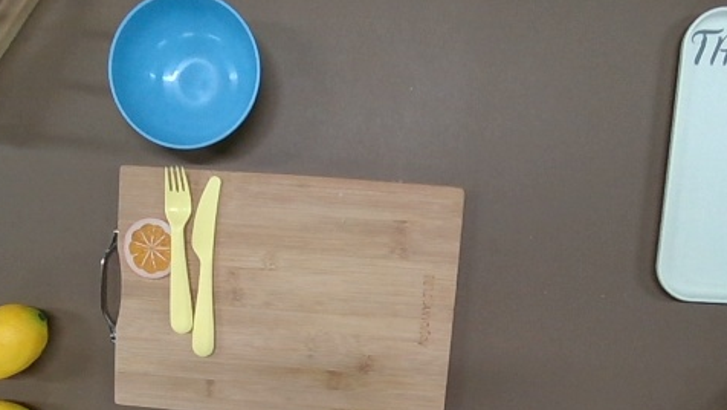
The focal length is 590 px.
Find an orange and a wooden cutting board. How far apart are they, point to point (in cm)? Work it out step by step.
Orange: pixel (147, 236), depth ≈ 56.8 cm
Wooden cutting board: pixel (338, 270), depth ≈ 56.2 cm
Gap in the image plane ≈ 18.6 cm
Depth gap = 56.8 − 56.2 = 0.6 cm
Distance = √(gap in the image plane² + depth gap²) = √(18.6² + 0.6²) = 18.6 cm
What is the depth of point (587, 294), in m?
0.566
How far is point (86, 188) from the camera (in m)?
0.579
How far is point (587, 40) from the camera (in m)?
0.539
